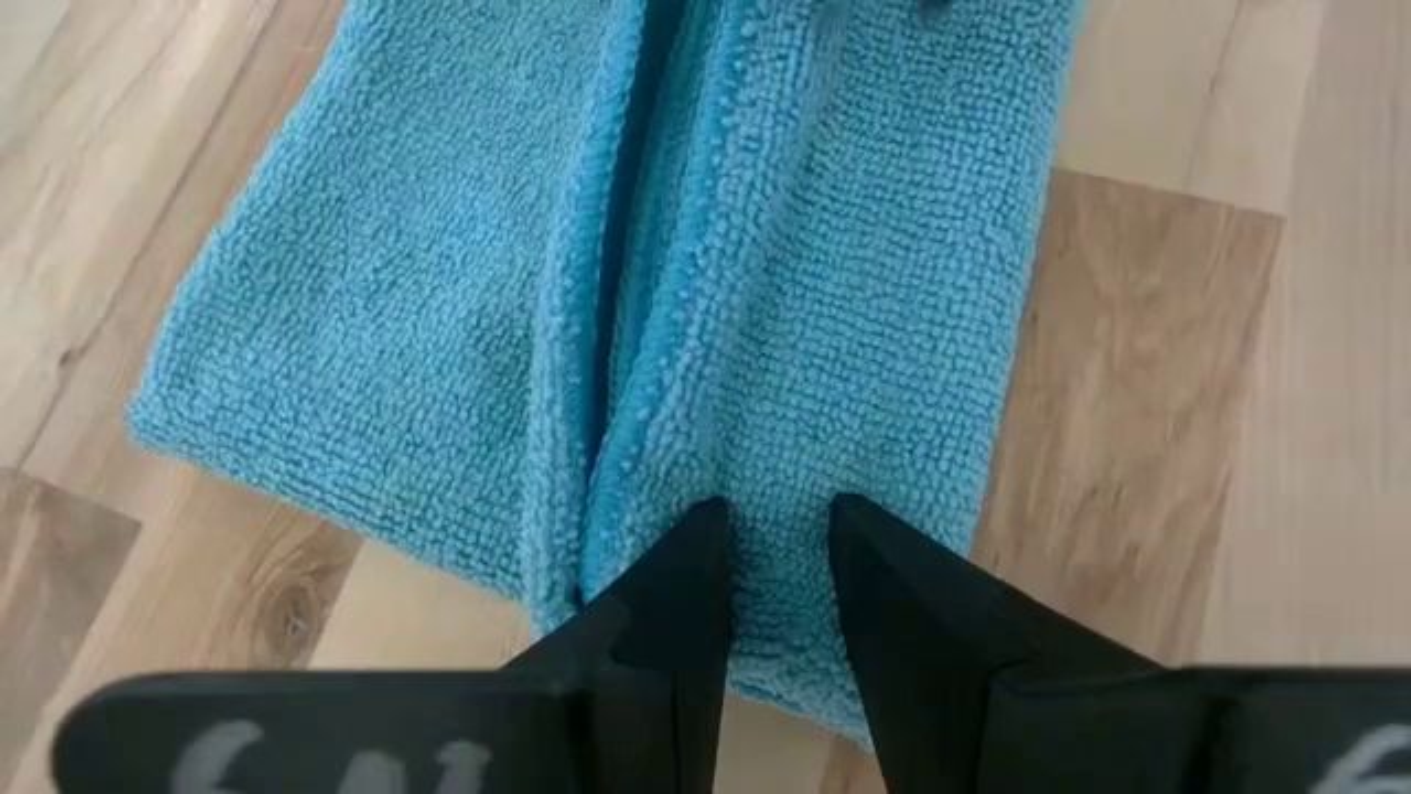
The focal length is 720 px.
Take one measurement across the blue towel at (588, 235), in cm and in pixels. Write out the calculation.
Real span ≈ 13.4 cm
Endpoints: (283, 128), (1005, 382)
Span in the image = √((1005 - 283)² + (382 - 128)²) = 765 px
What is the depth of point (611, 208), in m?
0.116
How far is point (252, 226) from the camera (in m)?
0.125
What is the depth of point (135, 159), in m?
0.153
